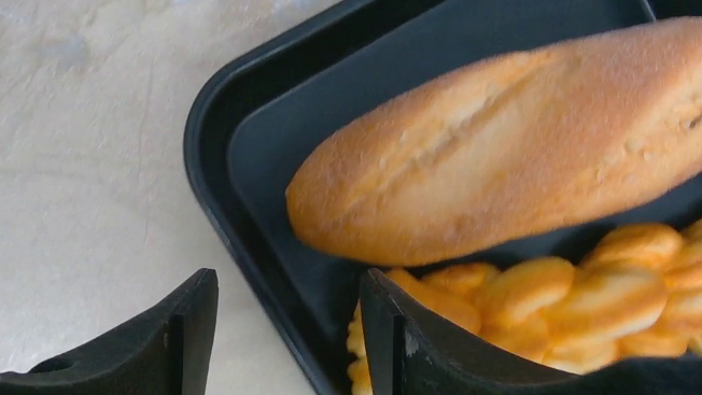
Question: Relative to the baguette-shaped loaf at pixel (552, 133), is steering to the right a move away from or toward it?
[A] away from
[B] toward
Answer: [B]

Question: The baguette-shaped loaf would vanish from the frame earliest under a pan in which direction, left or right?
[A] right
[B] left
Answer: [B]

